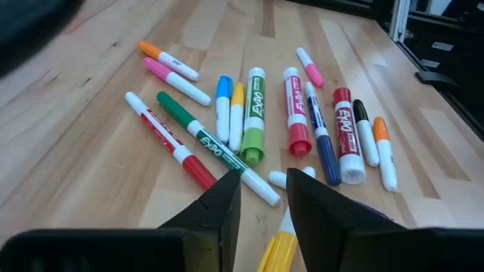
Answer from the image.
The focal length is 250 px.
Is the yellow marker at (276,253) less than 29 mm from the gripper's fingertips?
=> no
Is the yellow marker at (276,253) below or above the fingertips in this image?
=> below
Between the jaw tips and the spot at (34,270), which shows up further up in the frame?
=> the jaw tips
